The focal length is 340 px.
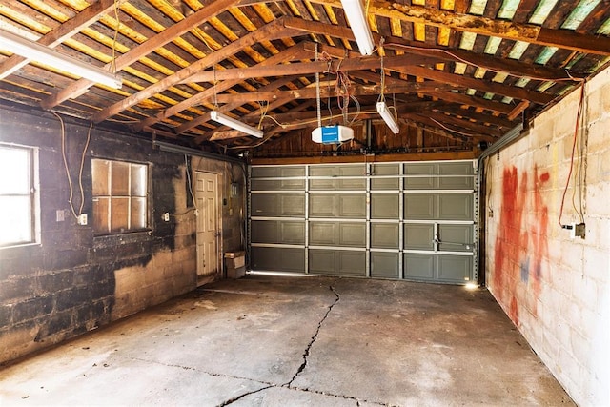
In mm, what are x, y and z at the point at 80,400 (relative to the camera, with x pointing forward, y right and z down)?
(2641, -1746, 1535)

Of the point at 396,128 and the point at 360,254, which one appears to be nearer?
the point at 396,128

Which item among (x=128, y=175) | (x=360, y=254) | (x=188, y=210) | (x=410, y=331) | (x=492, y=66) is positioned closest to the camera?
(x=492, y=66)

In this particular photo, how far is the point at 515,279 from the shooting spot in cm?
423

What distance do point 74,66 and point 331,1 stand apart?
1.89m

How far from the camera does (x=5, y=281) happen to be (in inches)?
130

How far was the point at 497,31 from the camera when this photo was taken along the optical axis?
91.7 inches

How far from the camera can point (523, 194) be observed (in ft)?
13.0

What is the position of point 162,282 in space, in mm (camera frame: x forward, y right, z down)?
(5246, -2202, 1222)

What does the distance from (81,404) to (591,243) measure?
3985 mm

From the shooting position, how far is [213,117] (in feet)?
12.5

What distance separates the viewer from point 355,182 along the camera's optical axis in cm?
687

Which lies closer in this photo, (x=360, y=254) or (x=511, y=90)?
(x=511, y=90)

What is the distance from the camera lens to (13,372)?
122 inches

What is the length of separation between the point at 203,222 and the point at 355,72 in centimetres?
380

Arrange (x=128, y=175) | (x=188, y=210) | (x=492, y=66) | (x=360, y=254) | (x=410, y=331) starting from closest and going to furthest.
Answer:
1. (x=492, y=66)
2. (x=410, y=331)
3. (x=128, y=175)
4. (x=188, y=210)
5. (x=360, y=254)

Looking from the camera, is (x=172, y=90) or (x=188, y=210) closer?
(x=172, y=90)

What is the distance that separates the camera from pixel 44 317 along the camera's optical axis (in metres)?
3.62

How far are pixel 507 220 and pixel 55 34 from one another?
211 inches

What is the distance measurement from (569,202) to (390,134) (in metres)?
4.15

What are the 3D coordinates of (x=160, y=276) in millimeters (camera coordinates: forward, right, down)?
(5215, -2218, 1127)

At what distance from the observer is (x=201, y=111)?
5102mm

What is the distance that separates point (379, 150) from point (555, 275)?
13.5 ft
